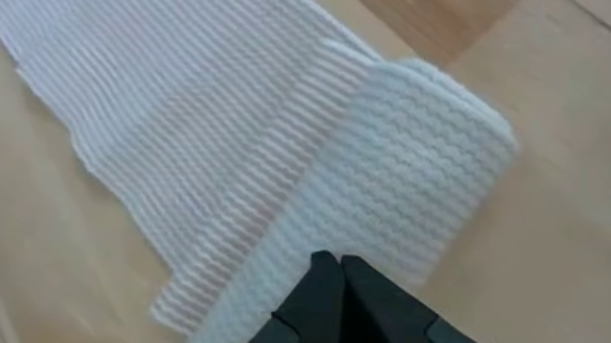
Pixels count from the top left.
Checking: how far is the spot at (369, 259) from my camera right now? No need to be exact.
Looks like 0.13 meters.
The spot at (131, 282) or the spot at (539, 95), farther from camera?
The spot at (131, 282) is more distant.
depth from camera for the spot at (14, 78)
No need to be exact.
Approximately 0.22 meters.
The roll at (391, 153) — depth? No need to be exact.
Looks like 0.13 meters.
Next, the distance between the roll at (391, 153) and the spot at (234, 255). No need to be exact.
My estimate is 0.06 meters.
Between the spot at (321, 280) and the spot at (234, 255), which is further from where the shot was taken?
The farther one is the spot at (234, 255).
